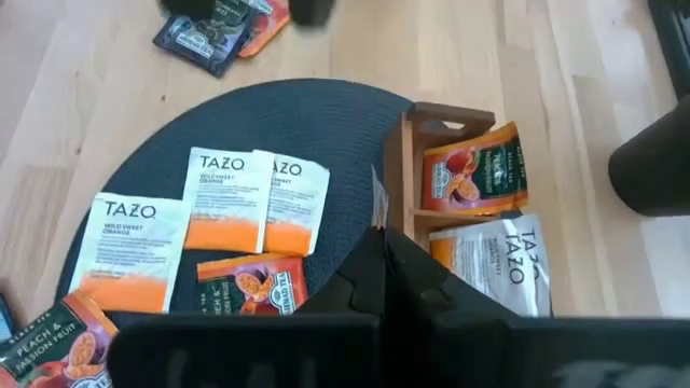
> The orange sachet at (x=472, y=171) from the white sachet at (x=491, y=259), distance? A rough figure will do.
about 7 cm
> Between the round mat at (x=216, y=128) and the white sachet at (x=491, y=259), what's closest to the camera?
the white sachet
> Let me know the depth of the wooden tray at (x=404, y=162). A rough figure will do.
about 26 cm
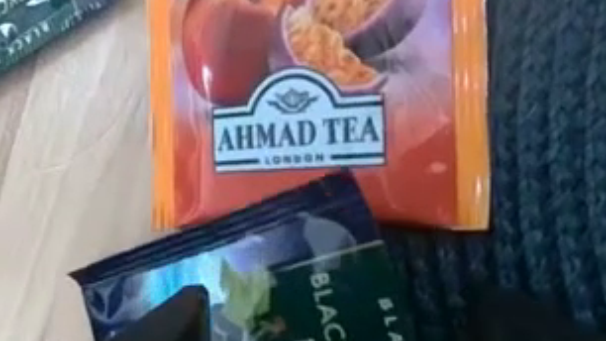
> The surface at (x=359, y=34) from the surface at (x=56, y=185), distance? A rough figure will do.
about 8 cm
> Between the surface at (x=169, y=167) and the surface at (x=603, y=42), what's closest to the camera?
the surface at (x=603, y=42)
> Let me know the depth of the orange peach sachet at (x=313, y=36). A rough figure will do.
about 11 cm
